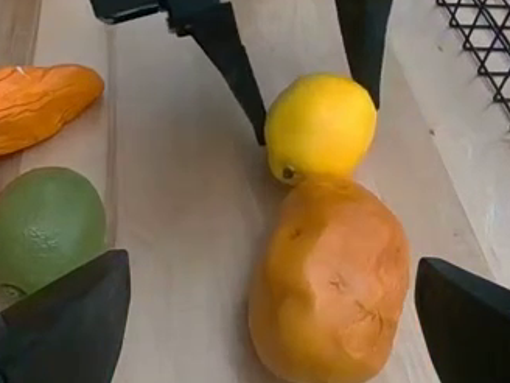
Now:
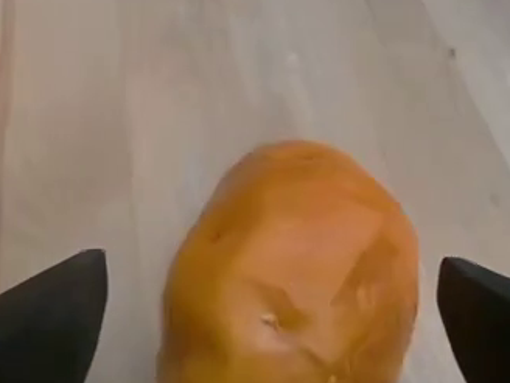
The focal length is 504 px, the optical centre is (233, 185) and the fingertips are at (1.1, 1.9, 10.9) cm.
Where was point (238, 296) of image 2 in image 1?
[313, 269]
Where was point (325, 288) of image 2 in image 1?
[363, 267]
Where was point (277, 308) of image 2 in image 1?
[338, 276]
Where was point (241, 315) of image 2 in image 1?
[316, 279]
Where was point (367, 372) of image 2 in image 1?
[386, 316]
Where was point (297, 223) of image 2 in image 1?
[345, 228]
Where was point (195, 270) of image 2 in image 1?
[282, 254]
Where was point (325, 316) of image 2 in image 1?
[364, 282]
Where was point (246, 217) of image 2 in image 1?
[315, 224]
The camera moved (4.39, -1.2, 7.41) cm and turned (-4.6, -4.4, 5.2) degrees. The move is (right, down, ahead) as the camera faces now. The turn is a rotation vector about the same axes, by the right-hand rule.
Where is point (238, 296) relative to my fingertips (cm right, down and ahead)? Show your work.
In image 1: (313, 269)
Lens distortion: small
Corrected for the turn = (313, 269) rotated by (4.6, 4.4, -5.2) degrees = (358, 220)
Shift in x = 358 - 238 = 120 px
Pixels from centre = 358 - 233 = 125 px
Depth = (focal length * move right - pixels from centre * move ahead) / shift = (504 * 4.39 - 125 * 7.41) / 120 = (2212.56 - 926.25) / 120 = 1286.31 / 120 = 10.7 cm
Right of the camera = (x - centre x) * depth / focal length = (238 - 233) * 10.7 / 504 = 0.1 cm
Down from the camera = (y - centre y) * depth / focal length = (296 - 185) * 10.7 / 504 = 2.4 cm
From the fingertips = (right, down, depth) - fingertips = (0.1, 2.4, 10.7) - (1.1, 1.9, 10.9) = (-1.0, 0.5, -0.2) cm
Would closing now pinch that exact spot? yes
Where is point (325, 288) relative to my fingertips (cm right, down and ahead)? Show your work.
In image 1: (363, 267)
Lens distortion: small
Corrected for the turn = (363, 267) rotated by (4.6, 4.4, -5.2) degrees = (409, 213)
Shift in x = 409 - 325 = 84 px
Pixels from centre = 409 - 233 = 176 px
Depth = (focal length * move right - pixels from centre * move ahead) / shift = (504 * 4.39 - 176 * 7.41) / 84 = (2212.56 - 1304.16) / 84 = 908.4 / 84 = 10.8 cm
Right of the camera = (x - centre x) * depth / focal length = (325 - 233) * 10.8 / 504 = 2.0 cm
Down from the camera = (y - centre y) * depth / focal length = (288 - 185) * 10.8 / 504 = 2.2 cm
From the fingertips = (right, down, depth) - fingertips = (2.0, 2.2, 10.8) - (1.1, 1.9, 10.9) = (0.9, 0.3, -0.1) cm
Would closing now pinch that exact spot? yes
